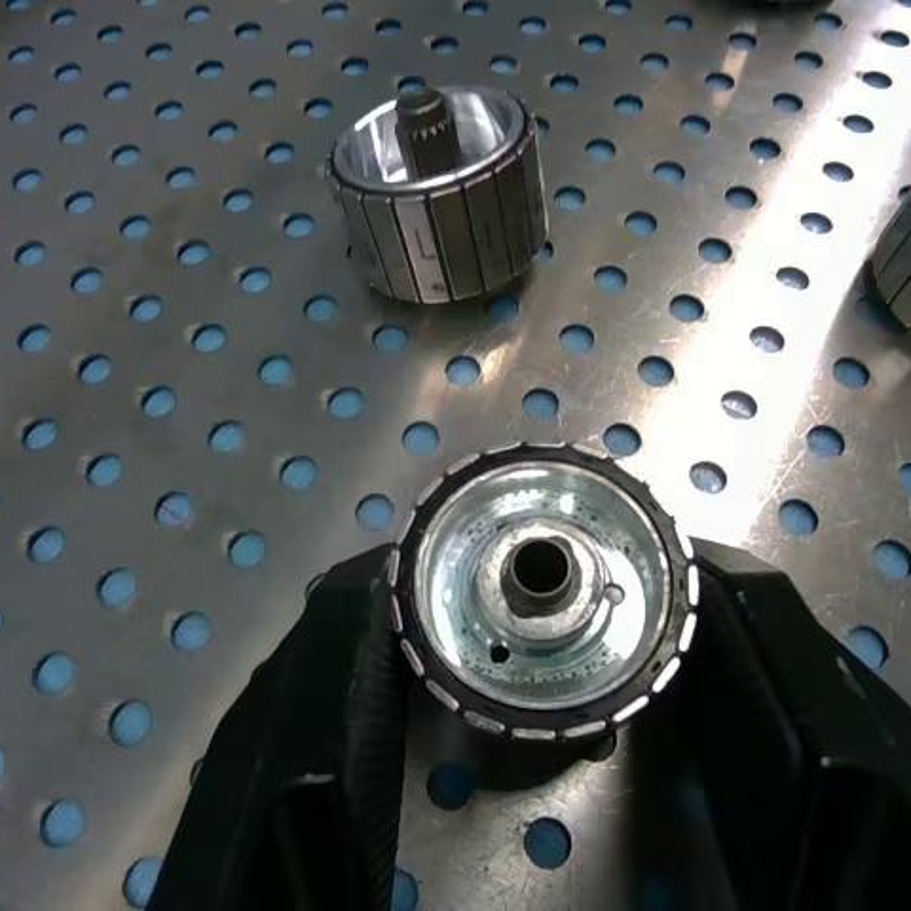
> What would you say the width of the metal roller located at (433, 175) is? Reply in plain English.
The width across the metal roller located at (433, 175) works out to 3 centimetres.
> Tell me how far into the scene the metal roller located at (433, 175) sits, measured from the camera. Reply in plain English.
The range from the camera to the metal roller located at (433, 175) is 12 centimetres.
